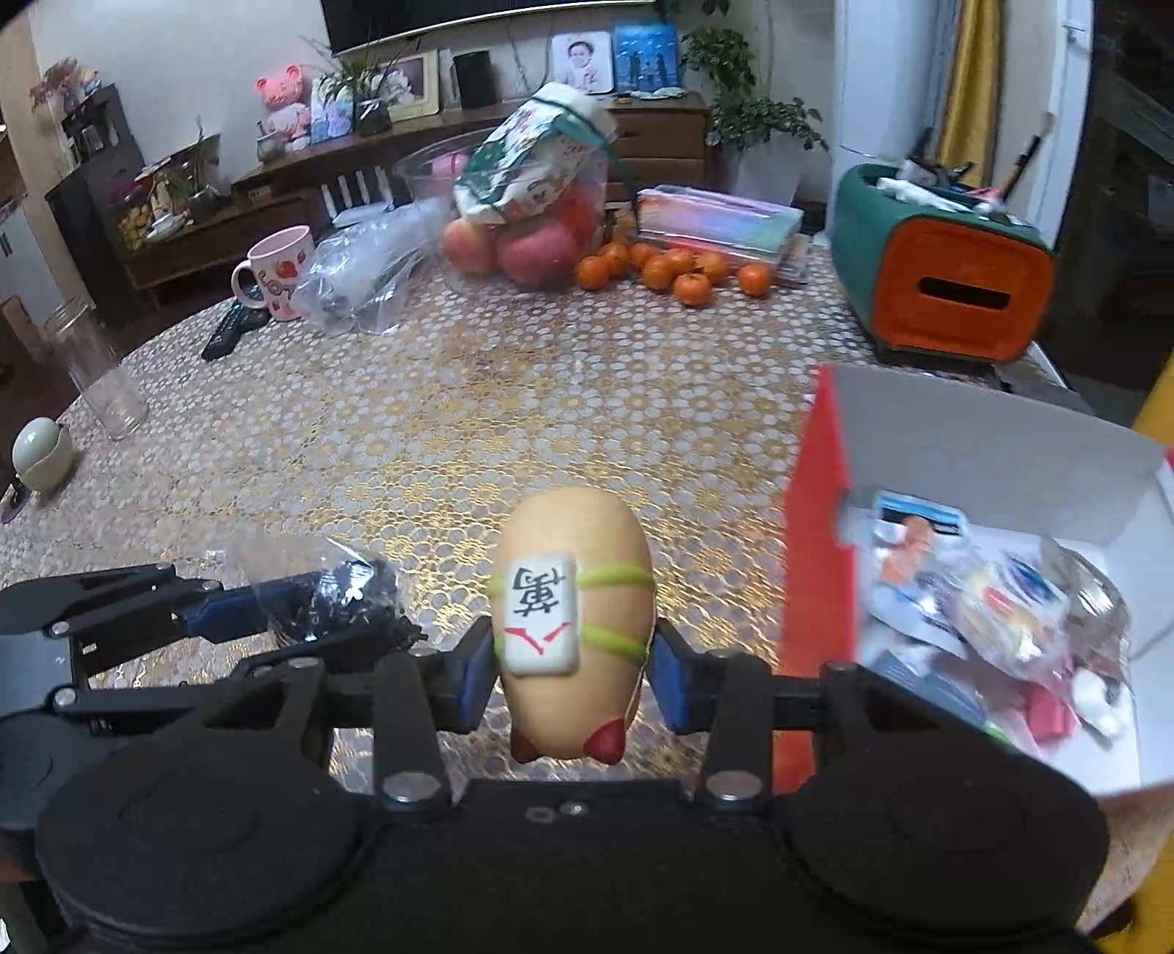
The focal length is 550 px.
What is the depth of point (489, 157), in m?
0.488
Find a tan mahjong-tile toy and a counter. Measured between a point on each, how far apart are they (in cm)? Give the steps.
Tan mahjong-tile toy: at (573, 610), depth ≈ 12.2 cm
Counter: at (514, 412), depth ≈ 41.8 cm
Offset in the image plane ≈ 10.4 cm
Depth offset = 41.8 - 12.2 = 29.6 cm
Total distance = sqrt(offset in the image plane^2 + depth offset^2) = sqrt(10.4^2 + 29.6^2) = 31.4 cm
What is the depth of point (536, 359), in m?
0.462
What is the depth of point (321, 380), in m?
0.485
